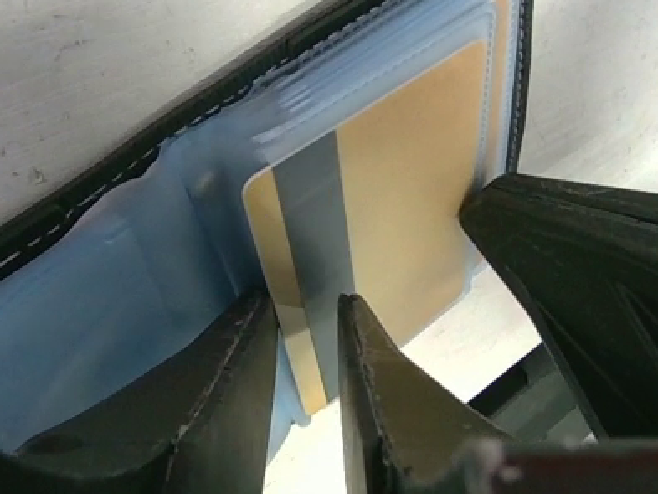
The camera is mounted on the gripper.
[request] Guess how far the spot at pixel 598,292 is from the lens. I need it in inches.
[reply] 5.8
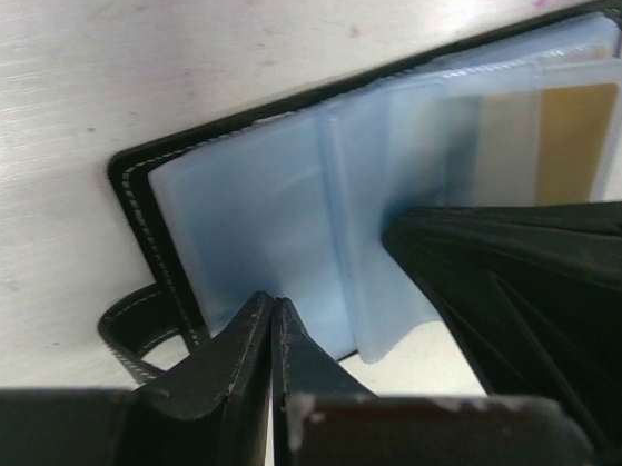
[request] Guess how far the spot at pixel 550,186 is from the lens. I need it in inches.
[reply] 6.1
